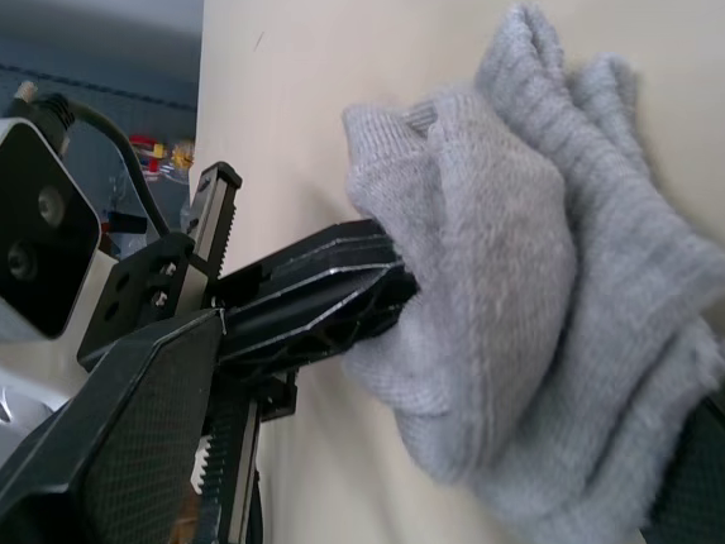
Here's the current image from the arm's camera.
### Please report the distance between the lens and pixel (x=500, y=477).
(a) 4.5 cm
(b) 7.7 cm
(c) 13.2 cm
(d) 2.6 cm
(b)

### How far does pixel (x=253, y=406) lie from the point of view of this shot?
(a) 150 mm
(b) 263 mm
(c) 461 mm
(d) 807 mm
(a)

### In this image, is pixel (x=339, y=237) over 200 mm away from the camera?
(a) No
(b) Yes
(a)

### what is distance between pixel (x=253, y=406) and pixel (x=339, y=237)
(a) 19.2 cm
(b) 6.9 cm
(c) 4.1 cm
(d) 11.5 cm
(b)

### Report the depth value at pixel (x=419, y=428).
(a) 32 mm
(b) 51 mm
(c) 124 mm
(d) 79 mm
(d)

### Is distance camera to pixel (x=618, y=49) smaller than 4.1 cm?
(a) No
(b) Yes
(a)

